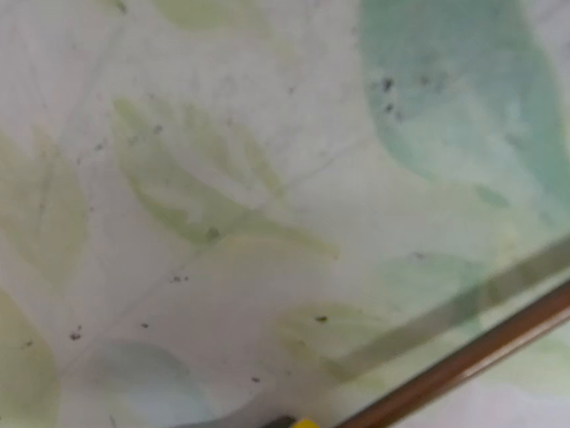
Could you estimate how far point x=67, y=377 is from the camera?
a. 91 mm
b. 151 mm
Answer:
a.
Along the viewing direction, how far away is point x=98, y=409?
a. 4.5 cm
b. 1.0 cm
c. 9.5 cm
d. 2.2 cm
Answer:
c.
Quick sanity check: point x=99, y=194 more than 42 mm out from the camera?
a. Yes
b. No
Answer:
a.
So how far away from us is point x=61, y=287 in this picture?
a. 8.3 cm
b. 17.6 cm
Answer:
a.
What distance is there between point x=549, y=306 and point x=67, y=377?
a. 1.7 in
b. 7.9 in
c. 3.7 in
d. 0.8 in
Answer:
c.
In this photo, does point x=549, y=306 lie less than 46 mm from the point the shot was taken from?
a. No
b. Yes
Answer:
a.
